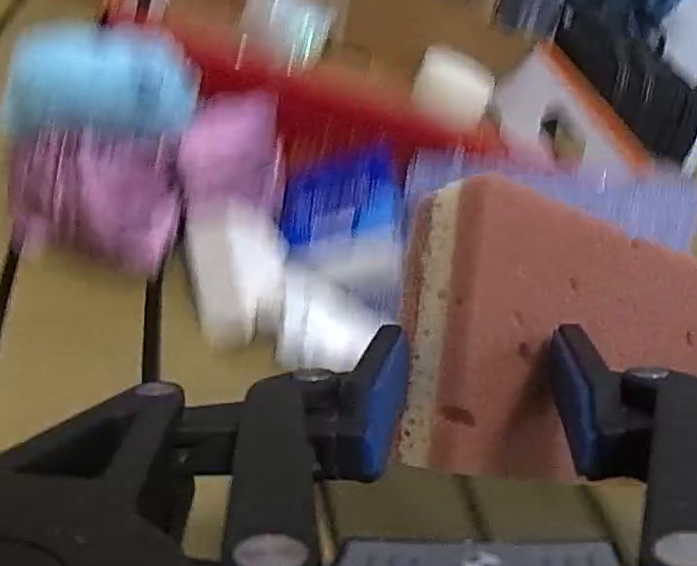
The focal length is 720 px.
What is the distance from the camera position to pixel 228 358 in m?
0.27

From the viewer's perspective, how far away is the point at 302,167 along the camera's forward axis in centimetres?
35.3

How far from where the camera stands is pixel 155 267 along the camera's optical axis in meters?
0.28

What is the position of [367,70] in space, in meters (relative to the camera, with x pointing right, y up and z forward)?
(0.012, 0.165, 0.548)

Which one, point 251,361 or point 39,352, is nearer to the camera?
point 39,352

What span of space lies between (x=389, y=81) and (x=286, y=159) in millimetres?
233

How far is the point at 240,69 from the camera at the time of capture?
31.4 cm

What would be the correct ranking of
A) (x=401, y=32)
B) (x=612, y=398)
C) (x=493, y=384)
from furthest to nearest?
(x=401, y=32), (x=493, y=384), (x=612, y=398)

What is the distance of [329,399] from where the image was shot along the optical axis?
113 mm

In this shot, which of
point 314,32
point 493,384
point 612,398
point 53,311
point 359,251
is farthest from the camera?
point 314,32

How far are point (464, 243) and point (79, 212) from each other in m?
0.17

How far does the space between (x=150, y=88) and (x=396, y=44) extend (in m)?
0.33

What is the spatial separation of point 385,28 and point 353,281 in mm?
311

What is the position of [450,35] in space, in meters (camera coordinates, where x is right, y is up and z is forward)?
(0.079, 0.199, 0.552)

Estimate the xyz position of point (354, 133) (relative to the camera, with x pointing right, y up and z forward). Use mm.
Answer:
(2, 72, 343)

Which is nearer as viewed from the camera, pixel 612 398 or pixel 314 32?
pixel 612 398

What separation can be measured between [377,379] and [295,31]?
368 mm

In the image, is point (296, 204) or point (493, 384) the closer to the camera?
point (493, 384)

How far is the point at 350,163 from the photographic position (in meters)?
0.35

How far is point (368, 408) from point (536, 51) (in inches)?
20.67

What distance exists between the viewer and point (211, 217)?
274 mm

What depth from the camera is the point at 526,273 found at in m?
0.15

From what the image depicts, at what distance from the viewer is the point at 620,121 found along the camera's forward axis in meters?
0.65
